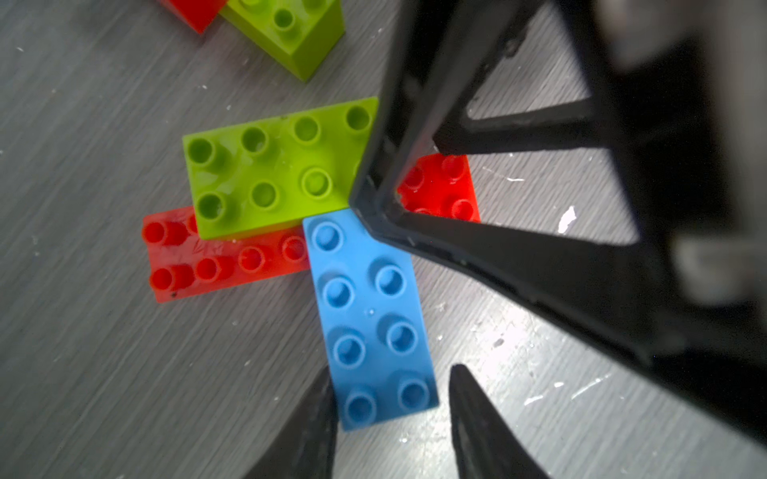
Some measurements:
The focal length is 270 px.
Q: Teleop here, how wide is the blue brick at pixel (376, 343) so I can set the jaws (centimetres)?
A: Roughly 3.0 cm.
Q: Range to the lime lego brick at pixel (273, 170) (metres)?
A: It's 0.082 m away.
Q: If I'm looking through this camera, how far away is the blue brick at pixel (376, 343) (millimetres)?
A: Estimated at 81 mm.
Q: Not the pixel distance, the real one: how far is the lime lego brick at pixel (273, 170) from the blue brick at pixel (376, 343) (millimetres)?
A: It's about 59 mm.
